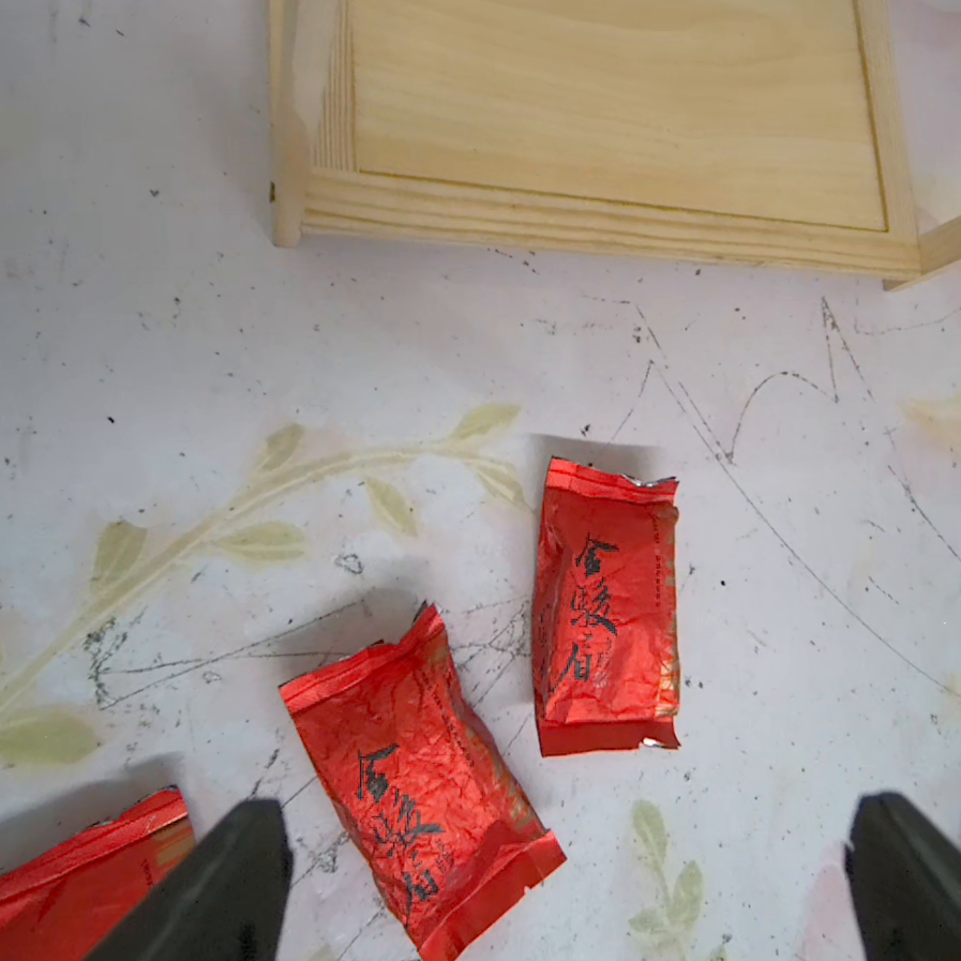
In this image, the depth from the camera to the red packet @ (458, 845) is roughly 9.0 inches.
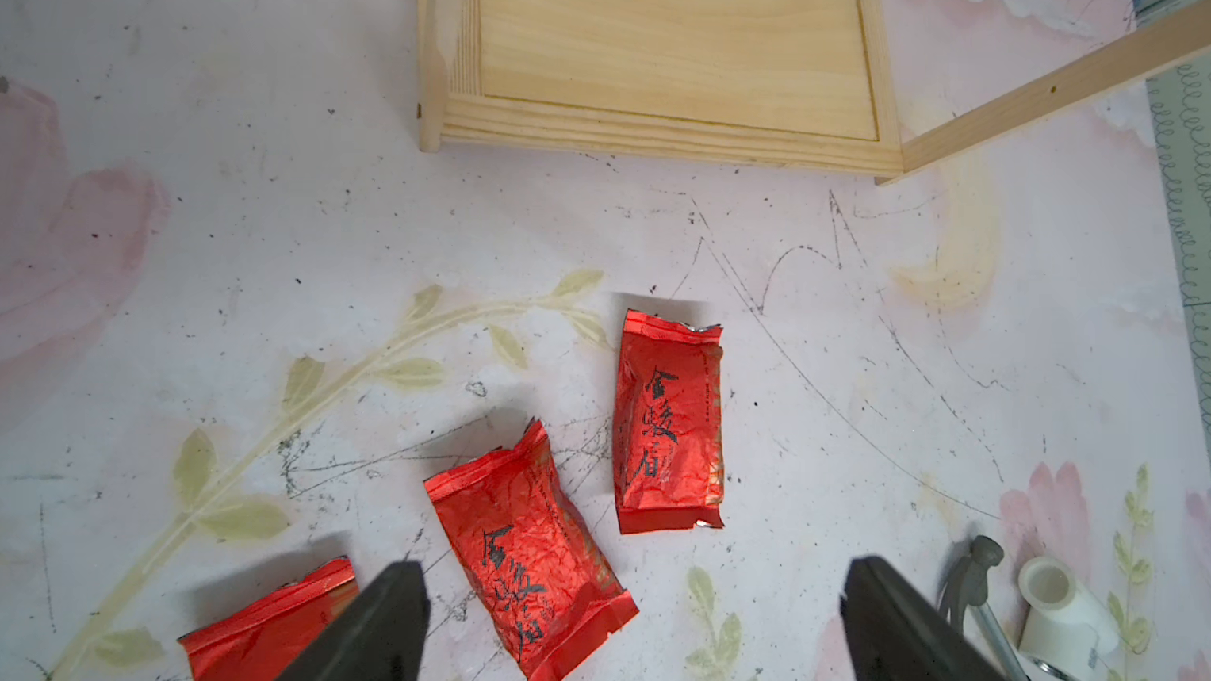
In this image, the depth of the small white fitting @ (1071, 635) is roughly 13.5 inches.
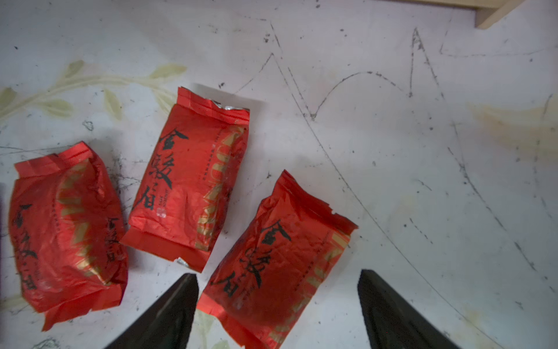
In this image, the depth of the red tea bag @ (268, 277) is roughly 4.2 inches.
